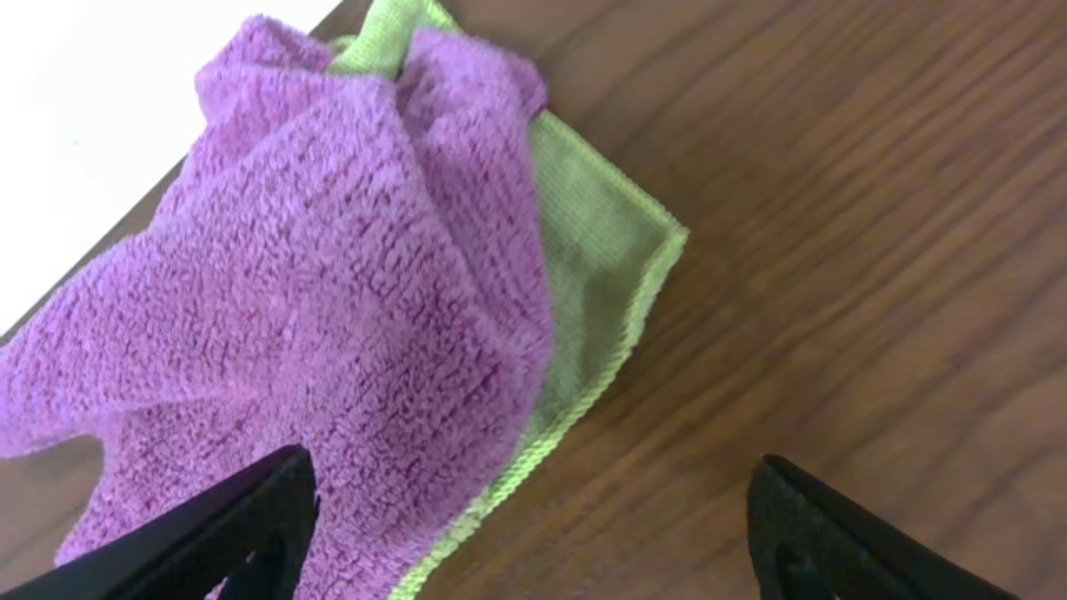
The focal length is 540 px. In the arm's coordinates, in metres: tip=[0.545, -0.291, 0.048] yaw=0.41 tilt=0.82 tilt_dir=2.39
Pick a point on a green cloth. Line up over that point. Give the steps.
Green cloth: pixel (612, 239)
Spot straight below the gripper: (611, 487)
Error right in the image ≈ 0.005 m
Error up in the image ≈ 0.067 m
Image right, in the arm's axes = (cos(yaw), sin(yaw)) = (cos(0.41), sin(0.41)) = (0.917, 0.399)
Image up, in the arm's axes = (-sin(yaw), cos(yaw)) = (-0.399, 0.917)
Move = error right * image right + error up * image up = 0.005 * (0.917, 0.399) + 0.067 * (-0.399, 0.917) = (-0.022, 0.063) m
Target = tip + move = (0.545, -0.291) + (-0.022, 0.063) = (0.523, -0.228) m
Distance to move = sqrt((-0.022)^2 + 0.063^2) = 0.067 m
Lined up before the move (within 0.02 m)? 0.067 >= 0.02, so no
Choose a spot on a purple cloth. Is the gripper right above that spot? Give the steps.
Purple cloth: pixel (317, 314)
Spot straight below the gripper: (611, 487)
Error right in the image ≈ -0.053 m
Error up in the image ≈ 0.038 m
Image right, in the arm's axes = (cos(yaw), sin(yaw)) = (cos(0.41), sin(0.41)) = (0.917, 0.399)
Image up, in the arm's axes = (-sin(yaw), cos(yaw)) = (-0.399, 0.917)
Move = error right * image right + error up * image up = -0.053 * (0.917, 0.399) + 0.038 * (-0.399, 0.917) = (-0.064, 0.014) m
Target = tip + move = (0.545, -0.291) + (-0.064, 0.014) = (0.481, -0.277) m
Distance to move = sqrt((-0.064)^2 + 0.014^2) = 0.066 m
Lined up (within 0.02 m)? 0.066 >= 0.02, so no
